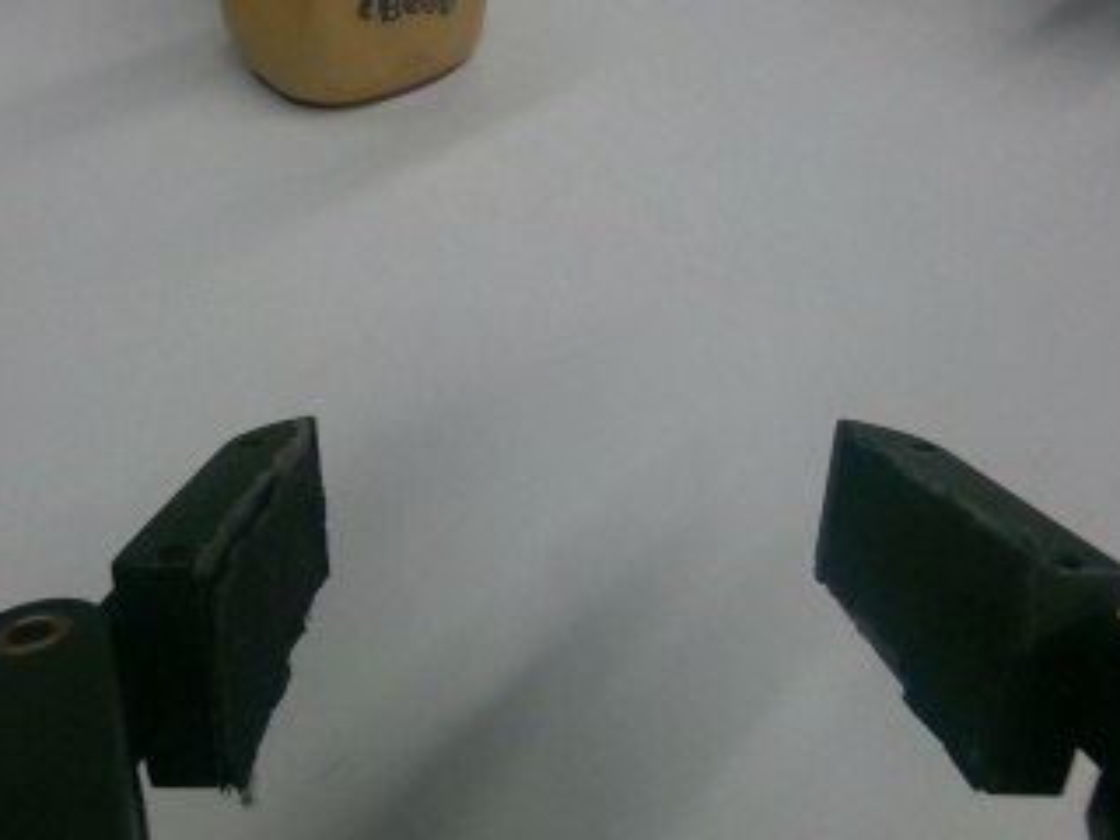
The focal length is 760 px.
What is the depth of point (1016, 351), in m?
0.220
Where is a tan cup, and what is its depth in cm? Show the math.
Pixel: (334, 50)
Opposite edges: (243, 52), (470, 52)
Apparent size = 470 - 243 = 227 px
Physical size ~ 7.2 cm
Depth = focal length * physical size / apparent size = 760 * 7.2 / 227 = 24.1 cm
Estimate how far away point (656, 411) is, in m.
0.195
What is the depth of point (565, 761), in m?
0.148
